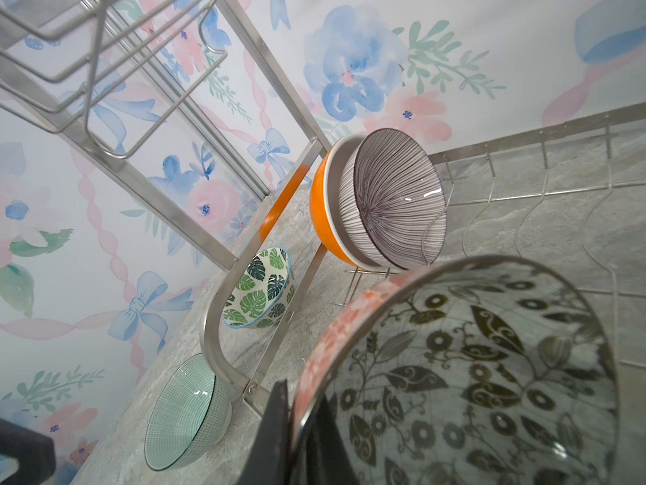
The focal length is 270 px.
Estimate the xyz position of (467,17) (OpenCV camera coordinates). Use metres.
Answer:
(0.147, -0.217, 0.296)

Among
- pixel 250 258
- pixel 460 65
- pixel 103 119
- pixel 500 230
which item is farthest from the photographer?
pixel 103 119

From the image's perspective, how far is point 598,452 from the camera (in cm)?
10.6

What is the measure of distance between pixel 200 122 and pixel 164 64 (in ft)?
0.404

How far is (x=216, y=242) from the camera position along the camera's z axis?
0.204 meters

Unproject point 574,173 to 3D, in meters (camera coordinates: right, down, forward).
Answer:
(0.230, -0.060, 0.274)

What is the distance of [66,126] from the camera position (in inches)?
5.06

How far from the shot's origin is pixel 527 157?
314 mm

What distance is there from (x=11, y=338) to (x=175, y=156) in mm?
434

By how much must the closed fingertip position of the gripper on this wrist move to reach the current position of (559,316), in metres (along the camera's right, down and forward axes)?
(0.091, -0.026, 0.009)

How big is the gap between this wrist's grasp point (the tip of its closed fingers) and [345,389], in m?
0.020

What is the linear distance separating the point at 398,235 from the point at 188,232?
19.1 centimetres

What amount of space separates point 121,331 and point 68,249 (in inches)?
7.29

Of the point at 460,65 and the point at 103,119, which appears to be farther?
the point at 103,119

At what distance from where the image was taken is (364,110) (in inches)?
16.95

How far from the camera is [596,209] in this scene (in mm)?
244

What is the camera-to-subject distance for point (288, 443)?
6.4cm

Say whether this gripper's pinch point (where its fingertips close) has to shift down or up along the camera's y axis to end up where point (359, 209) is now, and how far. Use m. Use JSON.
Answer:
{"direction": "up", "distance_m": 0.072}

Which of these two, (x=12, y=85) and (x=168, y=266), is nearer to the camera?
(x=12, y=85)

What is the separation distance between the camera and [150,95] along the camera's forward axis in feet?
1.857

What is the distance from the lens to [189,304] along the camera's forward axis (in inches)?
25.14

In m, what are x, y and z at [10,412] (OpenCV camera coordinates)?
(-0.542, 0.276, 0.420)

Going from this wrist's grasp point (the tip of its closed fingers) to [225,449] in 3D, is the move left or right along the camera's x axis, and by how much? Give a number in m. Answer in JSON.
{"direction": "left", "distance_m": 0.101}

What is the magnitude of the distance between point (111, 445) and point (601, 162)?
73.3 cm

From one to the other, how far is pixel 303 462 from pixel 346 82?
439mm

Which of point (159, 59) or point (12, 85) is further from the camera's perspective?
point (159, 59)

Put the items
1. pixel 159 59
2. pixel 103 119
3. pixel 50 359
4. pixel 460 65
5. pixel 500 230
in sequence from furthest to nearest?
1. pixel 159 59
2. pixel 103 119
3. pixel 50 359
4. pixel 460 65
5. pixel 500 230
